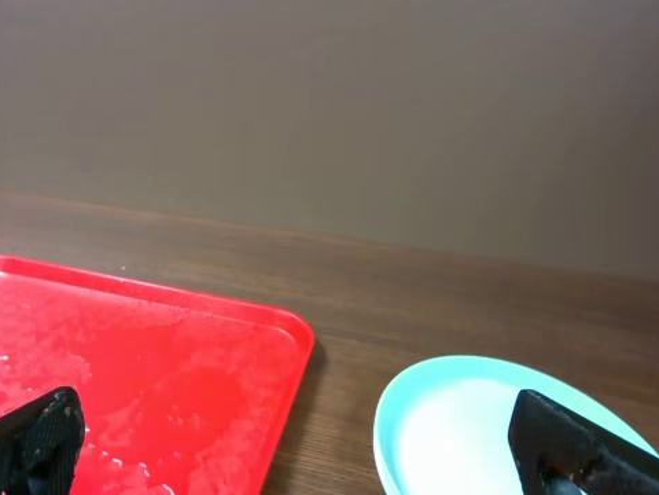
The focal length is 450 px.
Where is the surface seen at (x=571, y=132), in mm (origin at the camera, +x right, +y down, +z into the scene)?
(276, -131, 527)

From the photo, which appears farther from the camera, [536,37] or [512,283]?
[512,283]

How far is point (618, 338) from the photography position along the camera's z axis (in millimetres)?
463

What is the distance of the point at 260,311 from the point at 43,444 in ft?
1.153

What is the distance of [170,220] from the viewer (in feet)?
2.110

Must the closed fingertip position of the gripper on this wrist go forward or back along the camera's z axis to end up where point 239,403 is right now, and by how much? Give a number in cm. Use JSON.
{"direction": "forward", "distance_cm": 24.0}

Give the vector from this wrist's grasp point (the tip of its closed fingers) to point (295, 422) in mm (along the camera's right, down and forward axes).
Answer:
(-18, 94, 232)

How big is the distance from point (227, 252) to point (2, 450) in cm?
50.6

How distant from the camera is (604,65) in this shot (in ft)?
1.617

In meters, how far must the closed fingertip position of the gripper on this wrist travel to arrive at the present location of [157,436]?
0.251

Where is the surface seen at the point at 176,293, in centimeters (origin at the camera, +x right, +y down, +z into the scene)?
(-15.6, 4.7, 44.2)

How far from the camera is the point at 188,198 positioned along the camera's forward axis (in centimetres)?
65.2

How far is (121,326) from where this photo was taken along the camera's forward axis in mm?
403

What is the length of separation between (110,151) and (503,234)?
1.862ft

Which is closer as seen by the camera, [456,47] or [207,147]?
[456,47]

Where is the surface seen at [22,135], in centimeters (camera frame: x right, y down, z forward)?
(-48.0, -17.5, 65.7)

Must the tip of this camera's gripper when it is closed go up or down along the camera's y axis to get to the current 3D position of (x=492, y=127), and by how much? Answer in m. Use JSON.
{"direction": "up", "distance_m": 0.176}

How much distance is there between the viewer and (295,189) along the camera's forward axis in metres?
0.616

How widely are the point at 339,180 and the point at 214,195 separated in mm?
187

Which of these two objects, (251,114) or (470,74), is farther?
(251,114)

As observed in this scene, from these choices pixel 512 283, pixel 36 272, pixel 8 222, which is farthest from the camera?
pixel 8 222

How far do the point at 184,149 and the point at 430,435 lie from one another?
490 mm

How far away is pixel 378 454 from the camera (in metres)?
0.279

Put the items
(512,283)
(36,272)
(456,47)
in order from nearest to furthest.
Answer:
(36,272), (456,47), (512,283)

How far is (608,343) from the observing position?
0.454 m

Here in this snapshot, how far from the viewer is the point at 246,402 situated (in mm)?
336

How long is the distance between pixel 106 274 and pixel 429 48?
450 millimetres
